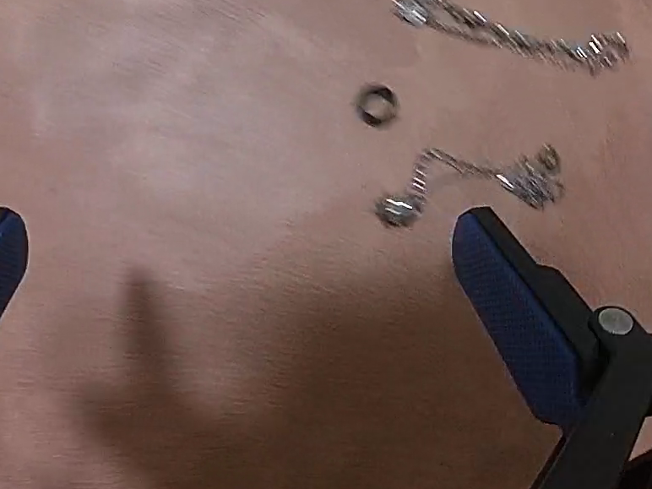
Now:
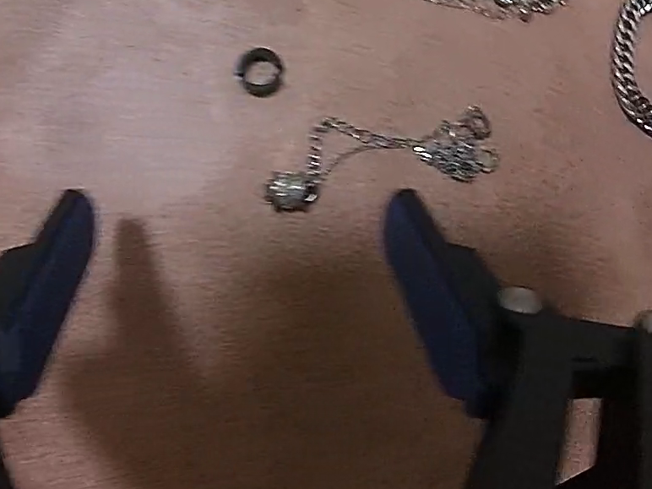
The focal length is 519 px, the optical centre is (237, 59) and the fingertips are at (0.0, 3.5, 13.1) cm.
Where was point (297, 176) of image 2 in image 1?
[405, 196]
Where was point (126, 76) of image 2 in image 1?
[256, 101]
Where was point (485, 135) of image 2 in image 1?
[555, 169]
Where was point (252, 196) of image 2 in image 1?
[365, 212]
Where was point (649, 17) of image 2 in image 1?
out of view
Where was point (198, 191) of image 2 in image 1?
[319, 206]
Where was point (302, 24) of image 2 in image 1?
[413, 66]
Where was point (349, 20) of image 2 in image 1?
[451, 65]
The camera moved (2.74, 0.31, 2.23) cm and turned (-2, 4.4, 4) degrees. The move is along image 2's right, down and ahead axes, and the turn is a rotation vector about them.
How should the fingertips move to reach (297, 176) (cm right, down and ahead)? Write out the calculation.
Match in image 1: (405, 196)
Lens distortion: too large to triangulate
Depth ≈ 14.2 cm
Right of the camera = (x - centre x) * depth / focal length = (297 - 237) * 14.2 / 519 = 1.6 cm
Down from the camera = (y - centre y) * depth / focal length = (176 - 59) * 14.2 / 519 = 3.2 cm
From the fingertips = (right, down, depth) - fingertips = (1.6, 3.2, 14.2) - (0.0, 3.5, 13.1) = (1.6, -0.3, 1.1) cm
Would the fingertips close on that exact spot? maybe
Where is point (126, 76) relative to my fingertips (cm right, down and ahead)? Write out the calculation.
Match in image 1: (256, 101)
Lens distortion: small
With the camera's turn undone = (256, 101) rotated by (2, -4.4, -4) degrees = (218, 83)
Shift in x = 218 - 126 = 92 px
Pixels from centre = 218 - 237 = -19 px
Depth = (focal length * move right - pixels from centre * move ahead) / shift = (519 * 2.74 - (-19) * 2.23) / 92 = (1422.06 - (-42.37)) / 92 = 1464.43 / 92 = 15.9 cm
Right of the camera = (x - centre x) * depth / focal length = (126 - 237) * 15.9 / 519 = -3.4 cm
Down from the camera = (y - centre y) * depth / focal length = (76 - 59) * 15.9 / 519 = 0.5 cm
From the fingertips = (right, down, depth) - fingertips = (-3.4, 0.5, 15.9) - (0.0, 3.5, 13.1) = (-3.4, -3.0, 2.8) cm
Would the fingertips close on that exact spot? no
